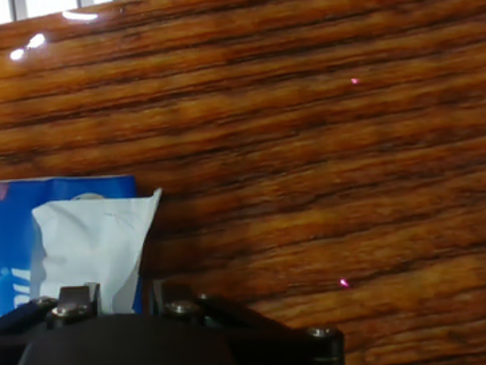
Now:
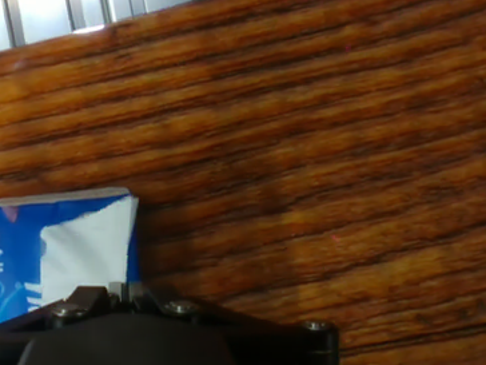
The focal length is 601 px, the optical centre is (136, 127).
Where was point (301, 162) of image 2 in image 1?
[322, 157]
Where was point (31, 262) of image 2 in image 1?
[20, 246]
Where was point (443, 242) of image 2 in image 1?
[479, 251]
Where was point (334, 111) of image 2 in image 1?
[359, 103]
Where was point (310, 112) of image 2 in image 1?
[332, 103]
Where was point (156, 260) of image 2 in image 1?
[159, 258]
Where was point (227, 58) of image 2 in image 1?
[244, 41]
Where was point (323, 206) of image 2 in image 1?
[346, 206]
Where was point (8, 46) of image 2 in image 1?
[9, 19]
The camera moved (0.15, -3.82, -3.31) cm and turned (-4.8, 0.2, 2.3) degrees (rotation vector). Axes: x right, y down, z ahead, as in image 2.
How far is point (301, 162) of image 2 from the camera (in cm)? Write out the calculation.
Match in image 1: (322, 157)
Lens distortion: small
Without the rotation = (322, 157) rotated by (4.8, -0.2, -2.3) degrees = (320, 99)
Disparity in y = 99 − 162 = -63 px
Pixels from centre = 99 − 127 = -28 px
Depth = (focal length × move down − pixels from centre × move ahead) / disparity = (601 × (-3.82) − (-28) × (-3.31)) / (-63) = (-2295.82 − 92.68) / (-63) = -2388.5 / (-63) = 37.9 cm
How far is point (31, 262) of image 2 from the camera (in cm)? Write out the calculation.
Match in image 1: (20, 246)
Lens distortion: small
Without the rotation = (20, 246) rotated by (4.8, -0.2, -2.3) degrees = (23, 199)
Disparity in y = 199 − 262 = -63 px
Pixels from centre = 199 − 127 = 72 px
Depth = (focal length × move down − pixels from centre × move ahead) / disparity = (601 × (-3.82) − 72 × (-3.31)) / (-63) = (-2295.82 − (-238.32)) / (-63) = -2057.5 / (-63) = 32.7 cm
